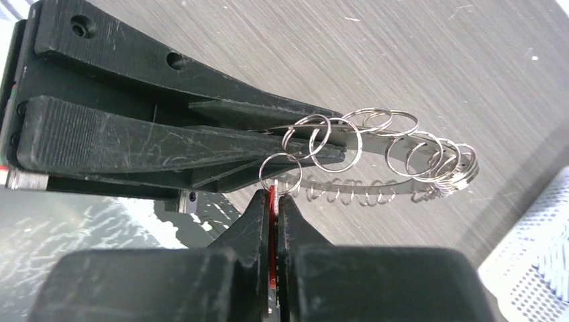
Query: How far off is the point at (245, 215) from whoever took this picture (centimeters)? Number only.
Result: 11
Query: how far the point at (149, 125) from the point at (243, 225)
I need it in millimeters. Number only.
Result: 53
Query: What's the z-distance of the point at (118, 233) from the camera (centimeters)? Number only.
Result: 47
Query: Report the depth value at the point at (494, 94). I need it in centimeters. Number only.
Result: 53
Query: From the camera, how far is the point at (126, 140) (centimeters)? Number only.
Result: 10
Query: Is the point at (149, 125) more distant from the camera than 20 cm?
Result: no
